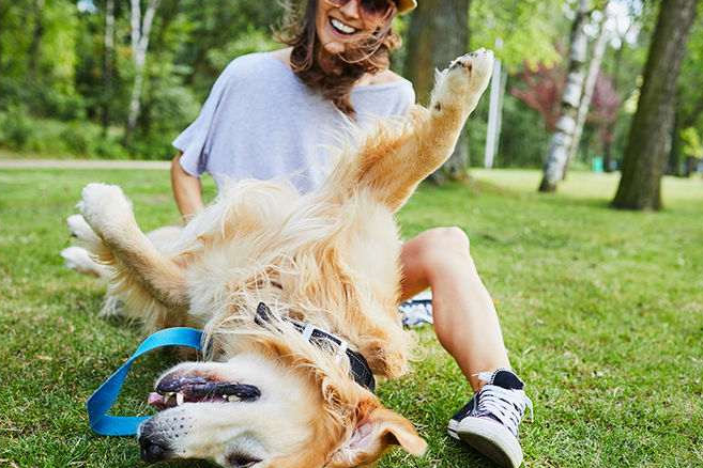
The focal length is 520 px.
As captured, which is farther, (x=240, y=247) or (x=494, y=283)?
(x=494, y=283)

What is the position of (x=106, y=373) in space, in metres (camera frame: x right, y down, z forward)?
(-1.11, 0.63, 2.39)

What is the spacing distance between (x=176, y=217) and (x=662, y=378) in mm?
5672

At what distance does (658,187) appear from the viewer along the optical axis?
9.79m

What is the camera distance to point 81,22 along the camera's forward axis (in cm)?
2238

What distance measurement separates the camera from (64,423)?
1934 millimetres

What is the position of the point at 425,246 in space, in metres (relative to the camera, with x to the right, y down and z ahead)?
(0.33, 0.06, 2.36)

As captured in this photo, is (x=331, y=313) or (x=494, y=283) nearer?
(x=331, y=313)

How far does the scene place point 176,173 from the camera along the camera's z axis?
3018 millimetres

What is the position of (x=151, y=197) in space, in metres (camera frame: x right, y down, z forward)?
(-3.35, -0.62, 8.83)

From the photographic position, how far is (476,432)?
179cm

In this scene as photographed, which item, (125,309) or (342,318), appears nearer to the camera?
(342,318)

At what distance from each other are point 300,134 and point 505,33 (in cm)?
1645

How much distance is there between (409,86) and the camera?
312cm

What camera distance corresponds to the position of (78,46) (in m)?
22.3

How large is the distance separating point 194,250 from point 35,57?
21.6 metres

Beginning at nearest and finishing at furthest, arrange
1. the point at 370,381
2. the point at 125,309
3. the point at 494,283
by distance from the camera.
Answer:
the point at 370,381 → the point at 125,309 → the point at 494,283

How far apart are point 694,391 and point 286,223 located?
6.92 feet

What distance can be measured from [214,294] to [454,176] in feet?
31.0

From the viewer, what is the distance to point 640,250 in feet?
19.9

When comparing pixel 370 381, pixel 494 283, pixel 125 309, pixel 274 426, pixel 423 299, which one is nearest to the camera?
pixel 274 426

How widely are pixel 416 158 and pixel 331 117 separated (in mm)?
887

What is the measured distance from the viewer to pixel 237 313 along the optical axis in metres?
2.11
